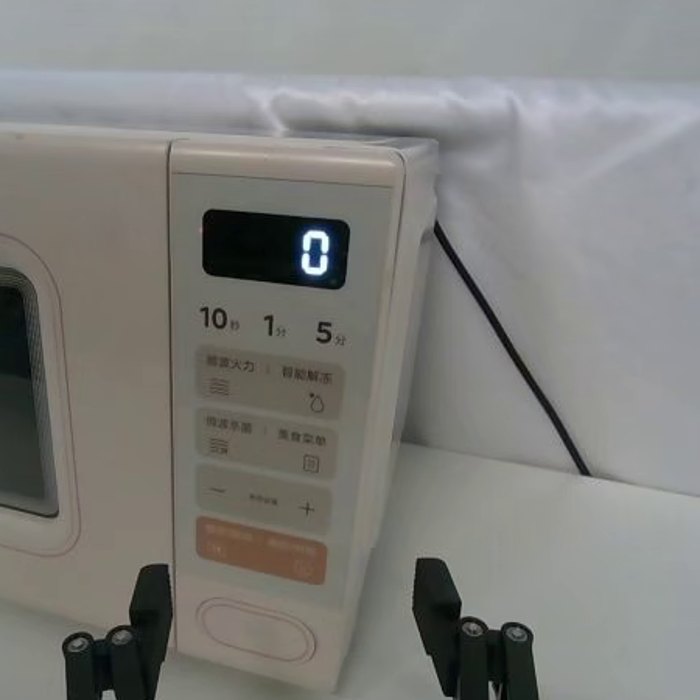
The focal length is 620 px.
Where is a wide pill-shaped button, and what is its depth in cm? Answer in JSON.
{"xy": [257, 627], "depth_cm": 28.3}
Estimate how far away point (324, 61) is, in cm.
57.1
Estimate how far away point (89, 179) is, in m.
0.227
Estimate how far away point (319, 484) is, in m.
0.245
